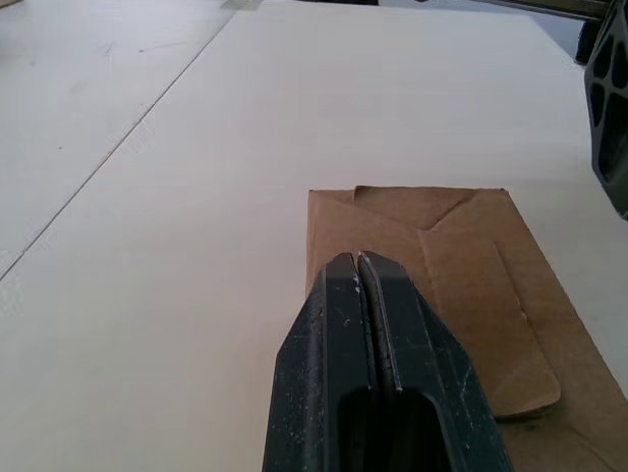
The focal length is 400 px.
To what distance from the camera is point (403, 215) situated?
12.3cm

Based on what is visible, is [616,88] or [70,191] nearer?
[616,88]

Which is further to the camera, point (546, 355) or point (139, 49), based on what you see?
point (139, 49)

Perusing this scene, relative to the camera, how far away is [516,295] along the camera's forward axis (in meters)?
0.10

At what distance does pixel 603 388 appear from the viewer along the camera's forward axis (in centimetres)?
8.5

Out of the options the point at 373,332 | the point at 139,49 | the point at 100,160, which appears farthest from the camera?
the point at 139,49

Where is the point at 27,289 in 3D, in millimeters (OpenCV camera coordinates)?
(-132, 24, 184)

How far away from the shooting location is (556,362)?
9.0 centimetres

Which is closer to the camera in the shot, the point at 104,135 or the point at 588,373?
the point at 588,373

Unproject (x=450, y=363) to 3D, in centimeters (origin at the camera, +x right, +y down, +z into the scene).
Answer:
(2.1, 1.9, 6.1)

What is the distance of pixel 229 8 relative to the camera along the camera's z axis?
522mm

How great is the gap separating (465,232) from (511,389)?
0.05 metres

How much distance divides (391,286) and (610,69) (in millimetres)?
68

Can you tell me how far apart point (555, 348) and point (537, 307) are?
1.2 centimetres

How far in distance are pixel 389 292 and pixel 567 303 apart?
6.2 centimetres

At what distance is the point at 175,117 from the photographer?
0.31 m

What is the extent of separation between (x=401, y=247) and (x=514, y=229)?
38 mm

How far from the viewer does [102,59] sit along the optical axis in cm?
38.6

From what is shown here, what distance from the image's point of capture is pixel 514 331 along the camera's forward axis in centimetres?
9.4

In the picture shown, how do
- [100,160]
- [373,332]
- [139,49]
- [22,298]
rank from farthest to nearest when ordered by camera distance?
1. [139,49]
2. [100,160]
3. [22,298]
4. [373,332]

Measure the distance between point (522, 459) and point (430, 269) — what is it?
0.156 feet

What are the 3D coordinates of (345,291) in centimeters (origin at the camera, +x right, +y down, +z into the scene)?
(0.6, 1.0, 7.3)

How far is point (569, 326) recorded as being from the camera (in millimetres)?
97
